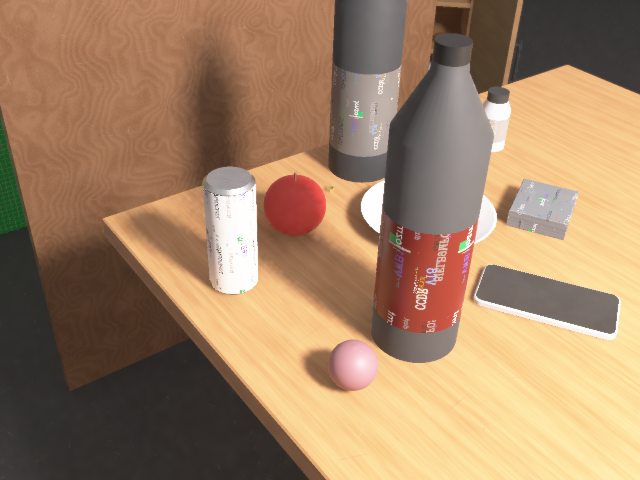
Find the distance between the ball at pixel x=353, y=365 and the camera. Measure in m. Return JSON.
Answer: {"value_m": 0.669}
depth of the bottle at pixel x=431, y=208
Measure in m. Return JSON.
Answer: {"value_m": 0.624}
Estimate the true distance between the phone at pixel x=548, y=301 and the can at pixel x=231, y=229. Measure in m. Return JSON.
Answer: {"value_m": 0.347}
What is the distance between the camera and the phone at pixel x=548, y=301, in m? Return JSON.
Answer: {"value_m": 0.799}
